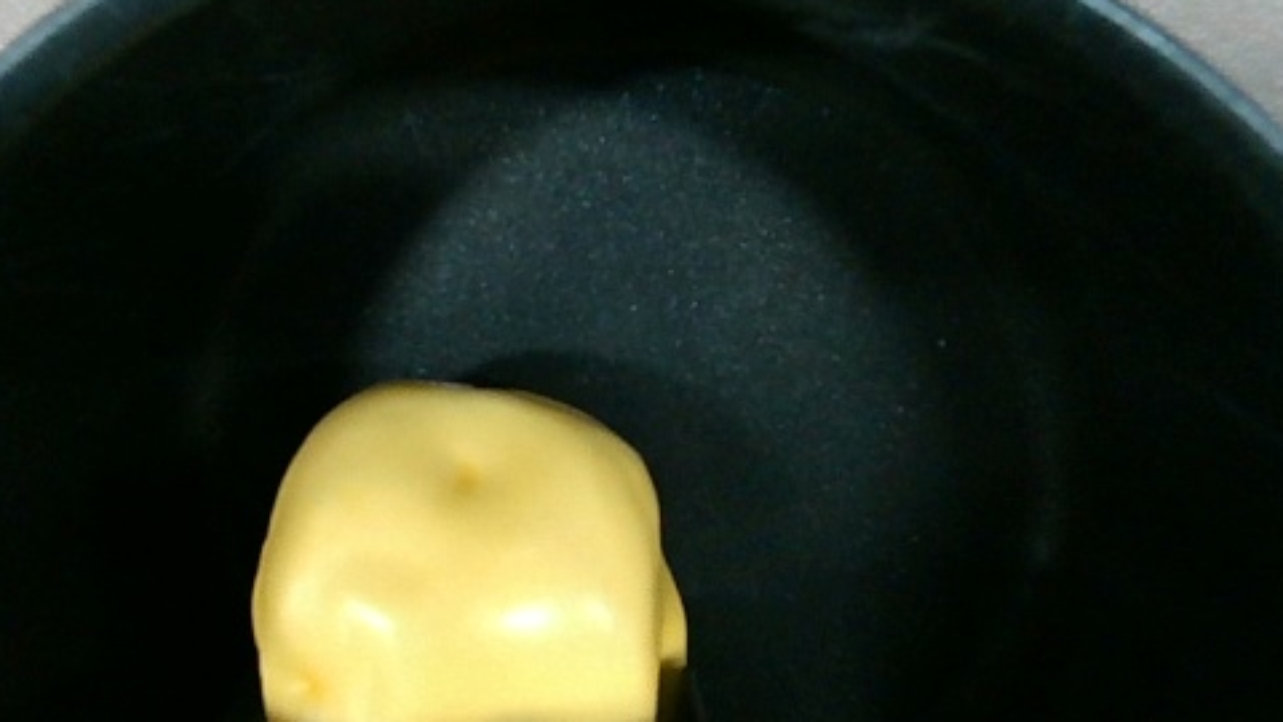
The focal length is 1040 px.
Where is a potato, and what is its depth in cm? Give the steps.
Location: (461, 685)
Edge pixels: (260, 680), (674, 680)
Span in the image = 674 - 260 = 414 px
Actual span: about 5.8 cm
Distance = focal length * actual span / span in the image = 1040 * 5.8 / 414 = 14.6 cm
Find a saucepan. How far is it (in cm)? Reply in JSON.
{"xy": [803, 233], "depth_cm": 16.9}
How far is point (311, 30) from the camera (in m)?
0.12
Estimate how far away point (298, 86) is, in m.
0.15
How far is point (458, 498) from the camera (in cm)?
14.1
